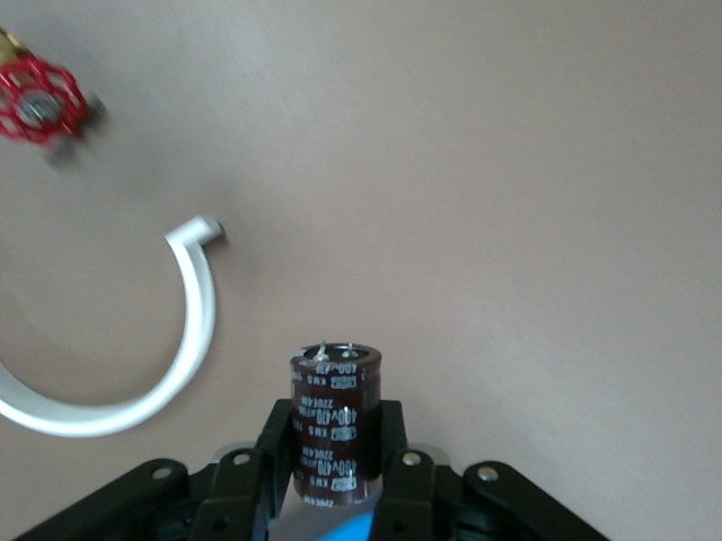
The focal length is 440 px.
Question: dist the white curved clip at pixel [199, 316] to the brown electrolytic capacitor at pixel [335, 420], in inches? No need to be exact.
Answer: About 6 in, straight-line.

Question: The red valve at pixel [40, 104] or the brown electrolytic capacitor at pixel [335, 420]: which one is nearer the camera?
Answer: Should be the brown electrolytic capacitor.

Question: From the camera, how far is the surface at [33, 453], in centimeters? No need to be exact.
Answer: Close to 30 cm.

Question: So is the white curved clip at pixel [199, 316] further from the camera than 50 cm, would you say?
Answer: Nope

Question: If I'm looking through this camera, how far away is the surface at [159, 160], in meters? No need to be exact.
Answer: Depth: 0.28 m.

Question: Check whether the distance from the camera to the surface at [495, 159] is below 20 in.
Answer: Yep

